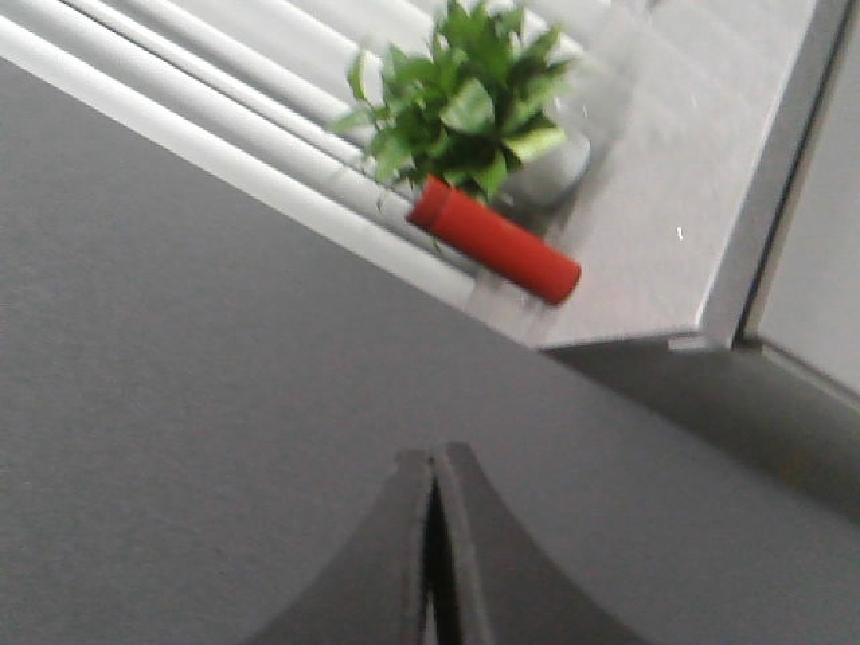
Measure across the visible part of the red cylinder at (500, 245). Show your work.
True size ≈ 21.4 cm
Endpoints: (418, 197), (574, 289)
Size in the image = √((574 - 418)² + (289 - 197)²) = 181 px
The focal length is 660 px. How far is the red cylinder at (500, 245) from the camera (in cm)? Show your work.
Depth = focal length · true size / size in the image = 660 · 21.4 / 181 = 78.0 cm
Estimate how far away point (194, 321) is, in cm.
41.4
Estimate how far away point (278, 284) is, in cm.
47.0
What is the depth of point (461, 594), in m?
0.072
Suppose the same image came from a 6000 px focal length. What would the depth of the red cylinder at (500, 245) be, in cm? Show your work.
Depth = focal length · true size / size in the image = 6000 · 21.4 / 181 = 709.4 cm
